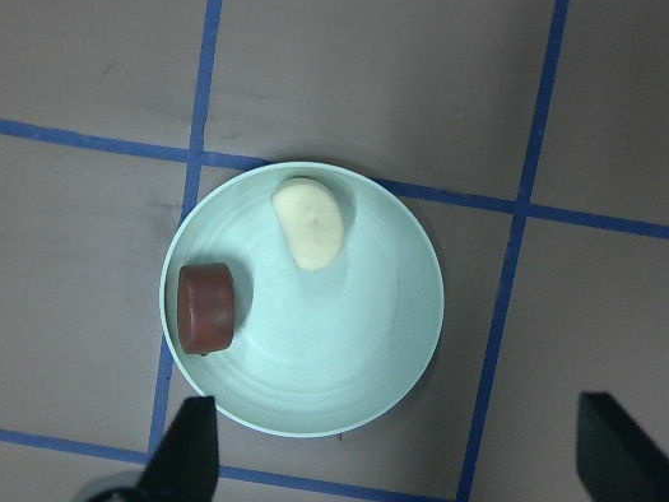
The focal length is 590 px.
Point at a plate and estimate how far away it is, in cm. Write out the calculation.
Location: (334, 343)
Edges: (161, 299), (442, 299)
Size in pixels = 442 - 161 = 281 px
Physical size ≈ 19.9 cm
Distance = focal length · physical size / size in pixels = 590 · 19.9 / 281 = 41.8 cm
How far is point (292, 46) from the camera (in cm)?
42.0
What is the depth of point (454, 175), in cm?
43.1
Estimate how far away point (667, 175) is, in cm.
43.1
